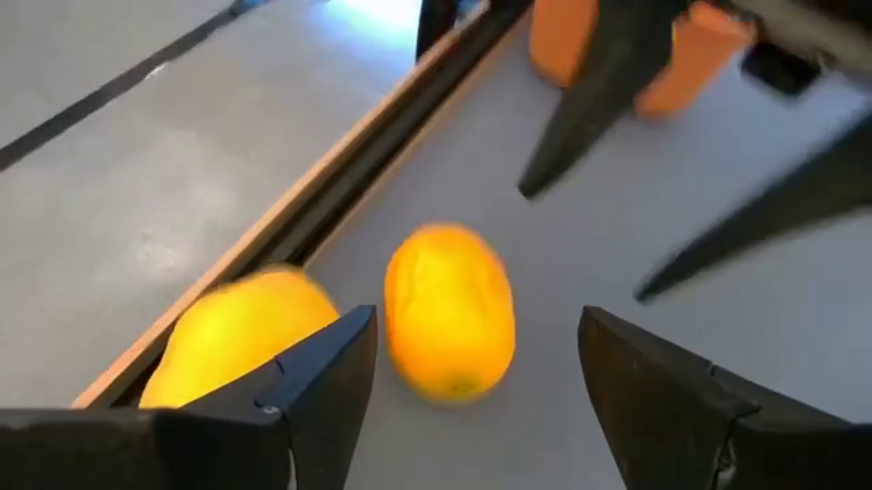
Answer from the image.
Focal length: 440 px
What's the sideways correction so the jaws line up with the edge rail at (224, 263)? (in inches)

4.3 inches to the left

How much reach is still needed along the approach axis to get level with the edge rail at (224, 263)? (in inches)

around 3.6 inches

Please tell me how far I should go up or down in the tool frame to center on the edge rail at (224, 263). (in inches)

0.8 inches down

